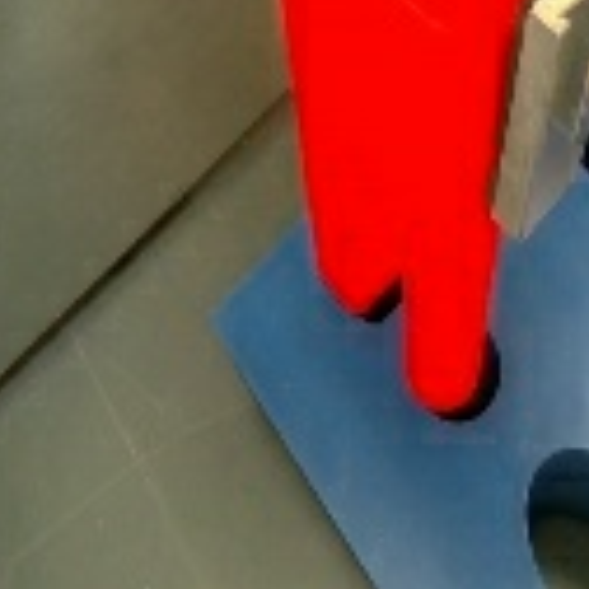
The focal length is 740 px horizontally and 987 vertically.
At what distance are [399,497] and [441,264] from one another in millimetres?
57

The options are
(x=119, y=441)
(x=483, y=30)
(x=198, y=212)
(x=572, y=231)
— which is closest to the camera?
(x=483, y=30)

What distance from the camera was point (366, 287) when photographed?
0.190 m

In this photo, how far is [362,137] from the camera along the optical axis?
5.81 inches

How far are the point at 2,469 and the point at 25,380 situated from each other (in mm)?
25

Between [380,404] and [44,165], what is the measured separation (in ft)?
0.483

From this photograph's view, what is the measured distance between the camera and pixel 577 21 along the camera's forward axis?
0.101 meters

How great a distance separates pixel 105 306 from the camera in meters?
0.286

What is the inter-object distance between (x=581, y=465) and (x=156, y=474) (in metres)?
0.141

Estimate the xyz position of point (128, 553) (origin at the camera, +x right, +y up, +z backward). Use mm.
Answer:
(-53, -63, -250)

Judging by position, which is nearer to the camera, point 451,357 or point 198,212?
point 451,357

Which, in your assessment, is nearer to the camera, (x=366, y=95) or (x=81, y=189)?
(x=366, y=95)

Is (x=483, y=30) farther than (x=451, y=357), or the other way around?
(x=451, y=357)

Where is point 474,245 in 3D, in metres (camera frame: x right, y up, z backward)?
(0.036, 0.007, -0.142)

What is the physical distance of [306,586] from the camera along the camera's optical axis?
0.234 metres

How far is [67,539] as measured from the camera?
0.842ft

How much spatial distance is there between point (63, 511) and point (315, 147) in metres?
0.148

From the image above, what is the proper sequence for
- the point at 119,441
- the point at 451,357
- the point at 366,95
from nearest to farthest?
the point at 366,95 → the point at 451,357 → the point at 119,441

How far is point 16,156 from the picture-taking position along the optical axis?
26.8cm

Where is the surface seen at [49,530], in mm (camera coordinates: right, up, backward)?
(-82, -59, -260)

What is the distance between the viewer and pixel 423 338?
0.172 m

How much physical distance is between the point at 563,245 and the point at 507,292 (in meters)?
0.019

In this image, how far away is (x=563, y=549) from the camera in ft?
0.714
